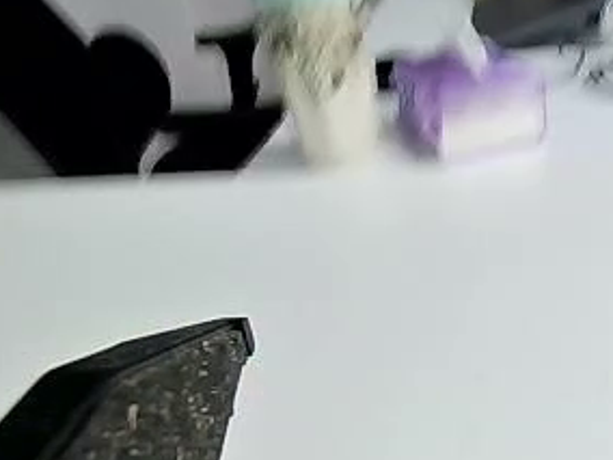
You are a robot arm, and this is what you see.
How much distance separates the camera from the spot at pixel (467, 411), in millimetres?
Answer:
~280 millimetres
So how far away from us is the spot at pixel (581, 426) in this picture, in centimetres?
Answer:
~25.6 centimetres
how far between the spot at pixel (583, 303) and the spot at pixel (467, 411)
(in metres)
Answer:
~0.101 metres
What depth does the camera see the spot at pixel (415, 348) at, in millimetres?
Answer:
~327 millimetres
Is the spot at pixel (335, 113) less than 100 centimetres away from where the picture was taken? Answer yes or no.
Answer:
yes
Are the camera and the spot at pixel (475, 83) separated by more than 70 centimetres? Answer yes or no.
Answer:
no
